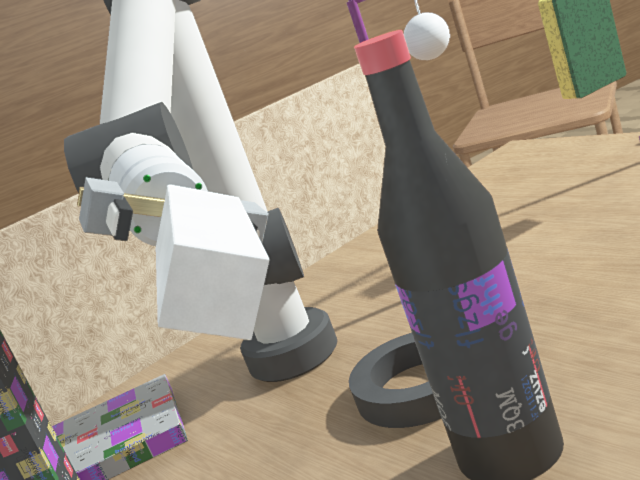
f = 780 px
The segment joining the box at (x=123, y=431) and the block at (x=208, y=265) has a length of 44.6 centimetres.
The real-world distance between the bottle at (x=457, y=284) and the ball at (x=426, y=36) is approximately 38.4 centimetres.
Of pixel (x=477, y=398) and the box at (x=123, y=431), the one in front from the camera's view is pixel (x=477, y=398).
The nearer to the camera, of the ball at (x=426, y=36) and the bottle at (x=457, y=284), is the bottle.
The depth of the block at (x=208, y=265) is 35.7 centimetres.
